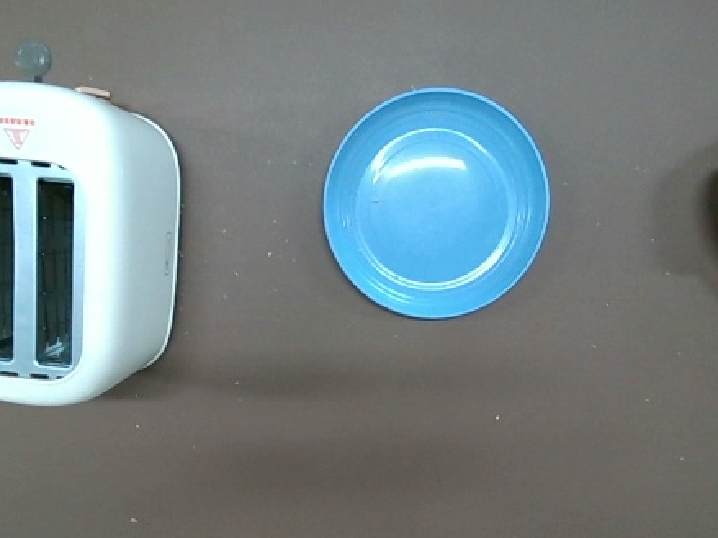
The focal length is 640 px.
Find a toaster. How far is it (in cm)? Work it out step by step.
Pixel: (49, 260)
Edges: (34, 402), (58, 87)
Size in the image = sqrt((58 - 34)**2 + (402 - 87)**2) = 316 px
Actual size ~ 21.4 cm
Depth = focal length * actual size / size in the image = 640 * 21.4 / 316 = 43.3 cm
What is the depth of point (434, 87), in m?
0.533
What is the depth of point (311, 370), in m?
0.610
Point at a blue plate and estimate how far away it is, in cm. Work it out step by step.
Pixel: (435, 187)
Edges: (436, 89), (436, 318)
Size in the image = 318 - 89 = 229 px
Actual size ~ 19.7 cm
Depth = focal length * actual size / size in the image = 640 * 19.7 / 229 = 55.1 cm
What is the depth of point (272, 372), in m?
0.610
